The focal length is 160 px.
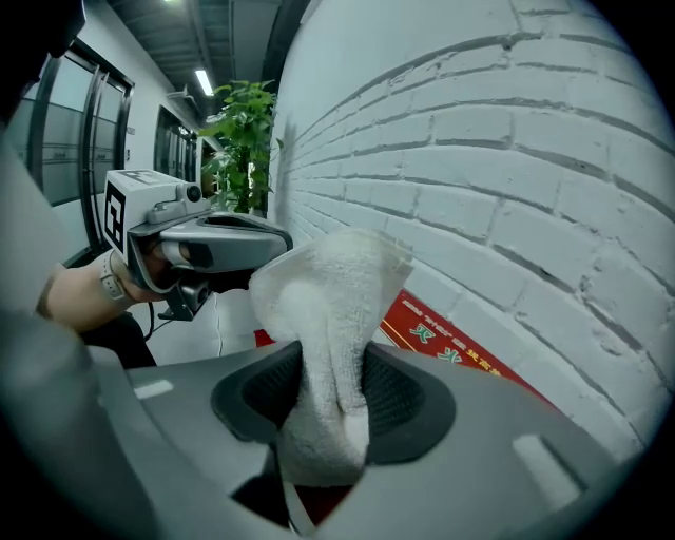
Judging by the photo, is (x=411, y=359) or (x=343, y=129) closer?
(x=411, y=359)

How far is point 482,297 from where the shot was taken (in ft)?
0.52

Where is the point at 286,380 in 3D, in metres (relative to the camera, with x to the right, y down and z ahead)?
(-0.025, 0.056, 0.070)

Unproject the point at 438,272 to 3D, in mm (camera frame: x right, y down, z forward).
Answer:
(153, 4, 215)

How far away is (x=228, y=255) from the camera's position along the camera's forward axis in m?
0.09

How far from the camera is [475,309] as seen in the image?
0.551 feet

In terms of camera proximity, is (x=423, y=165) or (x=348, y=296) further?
(x=423, y=165)

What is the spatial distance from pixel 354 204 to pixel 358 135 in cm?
17.7

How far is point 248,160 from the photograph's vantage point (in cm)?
84.7

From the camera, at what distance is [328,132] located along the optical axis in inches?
17.64

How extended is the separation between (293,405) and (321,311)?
0.06m

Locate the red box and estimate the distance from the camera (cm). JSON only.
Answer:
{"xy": [443, 349], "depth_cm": 12.4}

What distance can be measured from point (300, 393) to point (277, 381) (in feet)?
0.10

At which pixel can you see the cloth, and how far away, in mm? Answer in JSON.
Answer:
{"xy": [332, 316], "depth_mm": 82}

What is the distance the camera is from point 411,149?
0.21 metres

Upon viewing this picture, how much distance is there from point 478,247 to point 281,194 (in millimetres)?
1329

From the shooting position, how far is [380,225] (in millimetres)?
312

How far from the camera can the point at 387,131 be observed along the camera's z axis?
0.811ft
